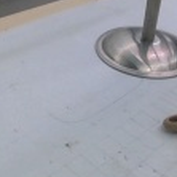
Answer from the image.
**Determine the distance from the spot at (x=82, y=137) to the spot at (x=75, y=37).
a: 21.8 cm
b: 8.3 cm
c: 5.1 cm
d: 13.4 cm**
a

**What's the range from the camera to the spot at (x=166, y=5)?
a: 115.8 cm
b: 67.0 cm
c: 200.1 cm
d: 38.8 cm**
b

**Give me the depth of the spot at (x=35, y=149).
a: 49.6 cm
b: 34.6 cm**
b

**please estimate depth for the spot at (x=51, y=8)
a: 33.2 cm
b: 17.8 cm
c: 61.8 cm
d: 9.6 cm**
c

**Let me know how far beyond the spot at (x=5, y=93) the spot at (x=75, y=37) sits along the viewing direction.
a: 72.9 cm
b: 12.2 cm
c: 40.2 cm
d: 22.1 cm**
b

**Please report the distance between the lens and the spot at (x=82, y=137).
a: 24.1 cm
b: 36.2 cm
c: 10.6 cm
d: 16.0 cm**
b

**What's the distance to the spot at (x=99, y=0) from the camera position?
a: 66.5 cm
b: 118.6 cm**
a

